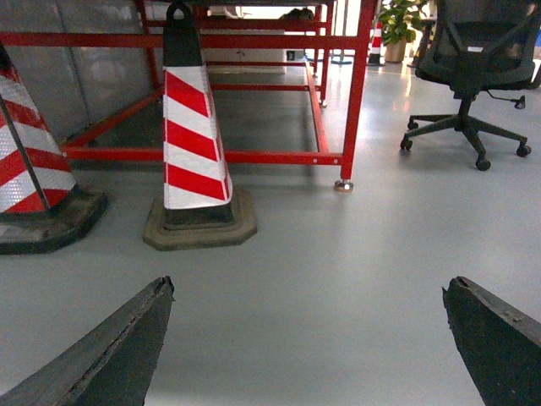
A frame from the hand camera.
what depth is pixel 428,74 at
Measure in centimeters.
About 161.4cm from the camera.
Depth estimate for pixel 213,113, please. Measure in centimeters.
I'd say 101.6cm.
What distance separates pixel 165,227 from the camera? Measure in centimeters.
It's about 107.9cm away.
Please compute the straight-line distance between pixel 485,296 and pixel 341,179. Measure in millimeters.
~1319mm
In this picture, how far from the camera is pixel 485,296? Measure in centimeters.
Its depth is about 8.4cm.
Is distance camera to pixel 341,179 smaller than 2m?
Yep
